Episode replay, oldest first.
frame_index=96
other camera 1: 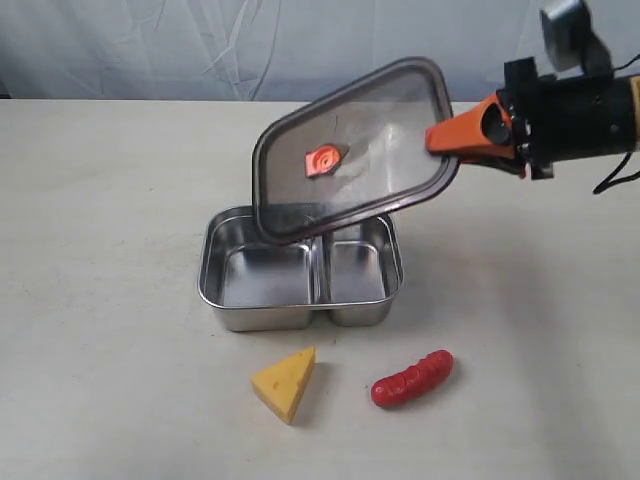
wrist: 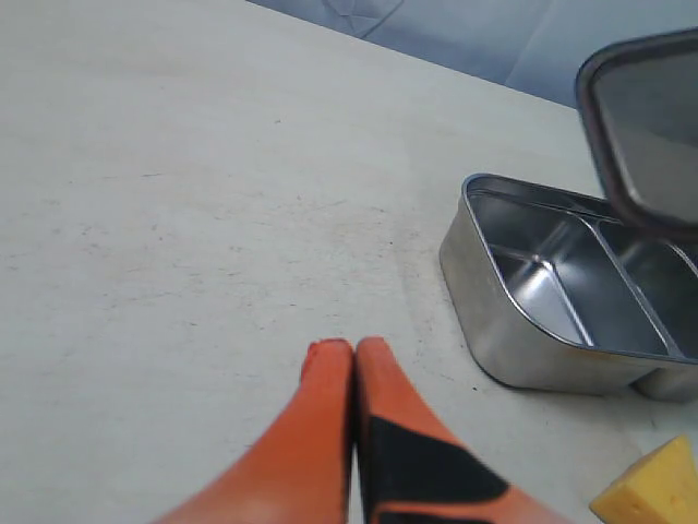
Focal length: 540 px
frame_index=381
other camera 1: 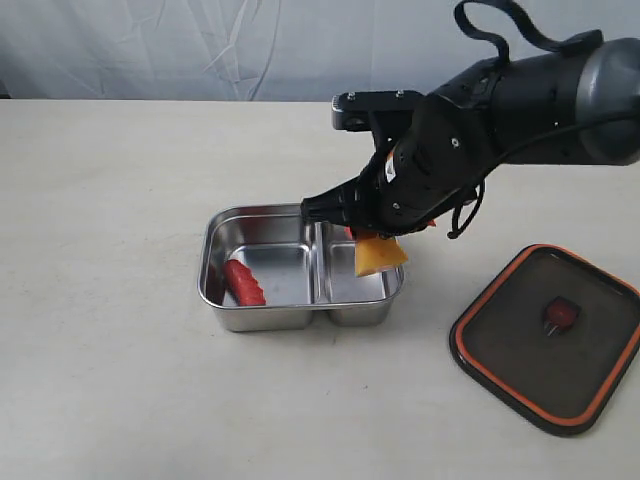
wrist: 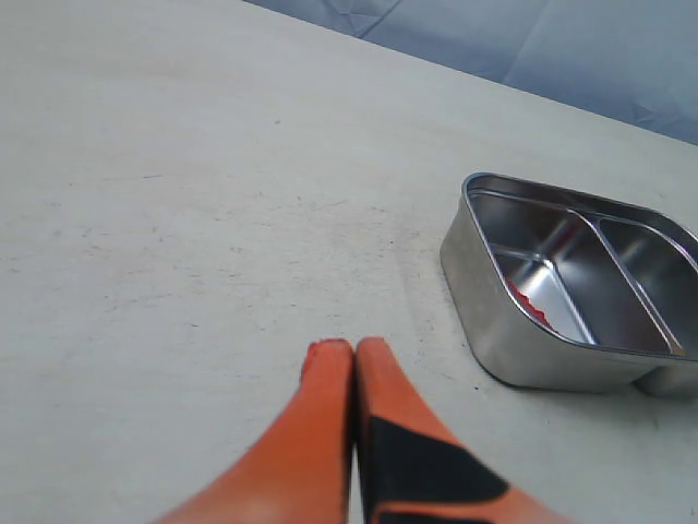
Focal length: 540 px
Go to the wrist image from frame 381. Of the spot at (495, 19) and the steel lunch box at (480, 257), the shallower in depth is the steel lunch box at (480, 257).
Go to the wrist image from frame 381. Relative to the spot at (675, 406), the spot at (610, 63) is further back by 361 millimeters.
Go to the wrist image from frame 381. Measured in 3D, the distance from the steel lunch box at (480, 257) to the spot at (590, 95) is 548 millimeters.
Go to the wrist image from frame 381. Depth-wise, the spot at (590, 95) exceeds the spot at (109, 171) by 423 millimeters.
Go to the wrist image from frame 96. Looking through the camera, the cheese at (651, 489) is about 272 millimeters away.
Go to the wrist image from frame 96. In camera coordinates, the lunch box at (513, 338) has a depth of 294 millimeters.
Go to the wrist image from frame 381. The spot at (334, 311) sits 314 millimeters from the camera.
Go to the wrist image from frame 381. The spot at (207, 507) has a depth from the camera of 61 millimeters.
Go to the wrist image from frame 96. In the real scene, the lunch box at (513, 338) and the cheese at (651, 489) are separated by 97 millimeters, point to point.
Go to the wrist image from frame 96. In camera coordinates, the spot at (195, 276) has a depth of 298 millimeters.
